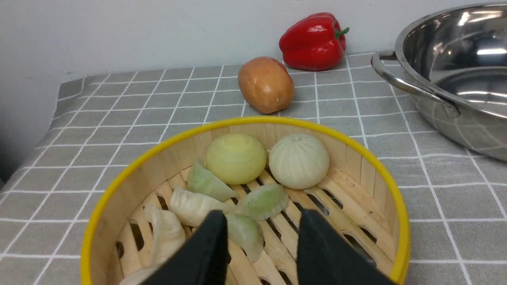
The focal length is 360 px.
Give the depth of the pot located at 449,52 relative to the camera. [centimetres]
45 cm
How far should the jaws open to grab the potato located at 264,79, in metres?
0.06 m
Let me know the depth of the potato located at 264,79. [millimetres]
409 mm
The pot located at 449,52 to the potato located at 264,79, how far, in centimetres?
24 cm
